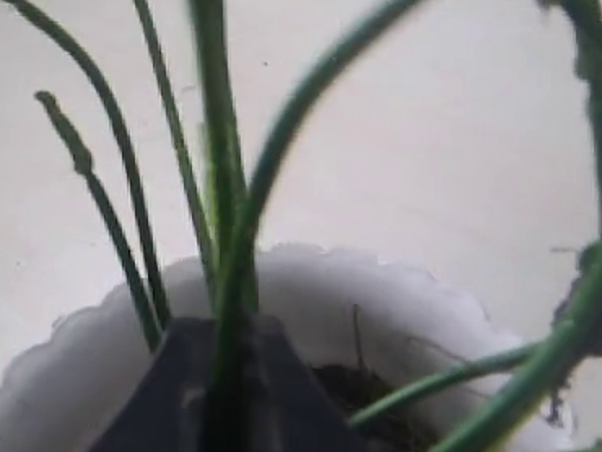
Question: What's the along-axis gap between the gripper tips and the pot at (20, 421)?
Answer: Approximately 3.3 cm.

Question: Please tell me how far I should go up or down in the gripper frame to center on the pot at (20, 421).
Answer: Down 3.4 cm.

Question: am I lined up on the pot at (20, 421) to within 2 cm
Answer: No.

